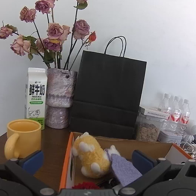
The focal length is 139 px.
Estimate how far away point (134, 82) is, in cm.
49.2
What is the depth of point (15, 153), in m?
0.30
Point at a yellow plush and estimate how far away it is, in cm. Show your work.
Position in the image: (91, 160)
Edge pixels: (80, 160), (104, 150)
Apparent size = sqrt((104 - 80)**2 + (160 - 150)**2) = 26 px
Actual size ~ 5.6 cm
Depth = focal length * actual size / apparent size = 139 * 5.6 / 26 = 29.9 cm
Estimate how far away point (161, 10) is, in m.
0.49
